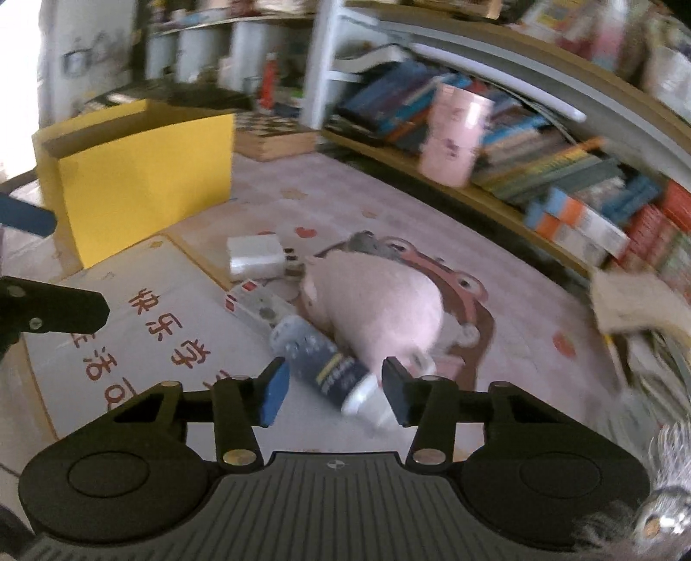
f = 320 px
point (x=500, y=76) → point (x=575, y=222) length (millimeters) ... 262
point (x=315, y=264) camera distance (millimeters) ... 251
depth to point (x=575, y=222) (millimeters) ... 379
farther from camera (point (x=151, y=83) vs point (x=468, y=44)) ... point (x=151, y=83)
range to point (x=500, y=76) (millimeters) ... 388
